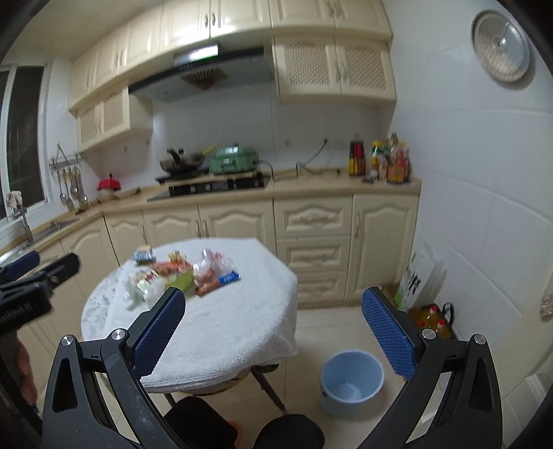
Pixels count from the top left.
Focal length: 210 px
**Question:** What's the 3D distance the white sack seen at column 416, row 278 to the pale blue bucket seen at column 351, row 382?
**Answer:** My estimate is 22.5 inches.

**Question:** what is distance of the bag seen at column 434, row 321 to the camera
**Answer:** It's roughly 28.2 inches from the lens.

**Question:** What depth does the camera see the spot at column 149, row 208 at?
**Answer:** That's 43.9 inches.

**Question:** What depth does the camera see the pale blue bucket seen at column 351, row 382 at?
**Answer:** Roughly 28.7 inches.

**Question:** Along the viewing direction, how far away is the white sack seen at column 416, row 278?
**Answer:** Roughly 32.1 inches.

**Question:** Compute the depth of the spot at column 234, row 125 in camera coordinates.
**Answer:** It's roughly 57.0 inches from the lens.

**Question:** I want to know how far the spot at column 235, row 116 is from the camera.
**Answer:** About 56.1 inches.

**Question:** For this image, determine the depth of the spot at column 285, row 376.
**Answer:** Estimated at 33.3 inches.

